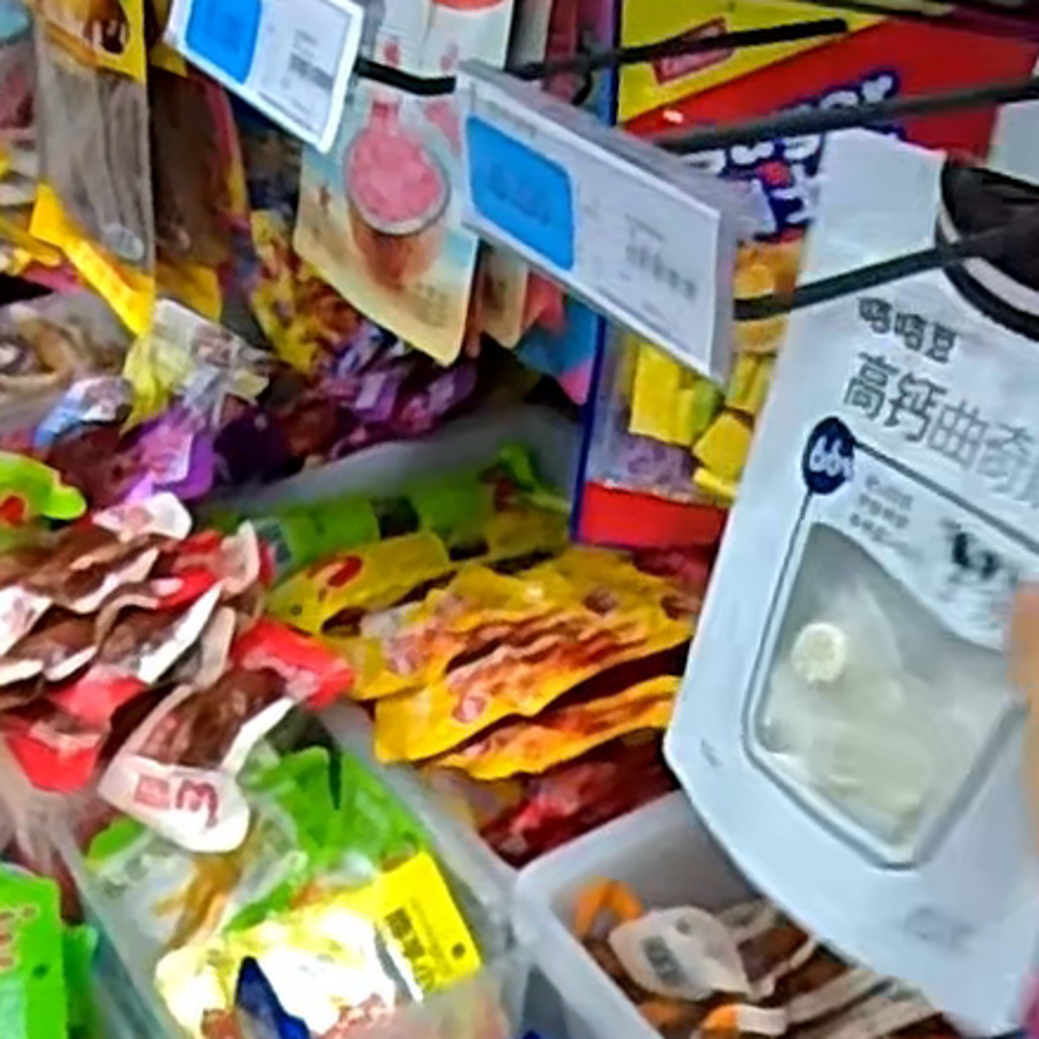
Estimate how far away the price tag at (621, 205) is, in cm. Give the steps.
Edges: (467, 66), (719, 382)
Real size: about 8.8 cm
Size in the image = sqrt((719 - 467)^2 + (382 - 66)^2) = 404 px
Focal length: about 1620 px
Distance = focal length * real size / size in the image = 1620 * 8.8 / 404 = 35.3 cm
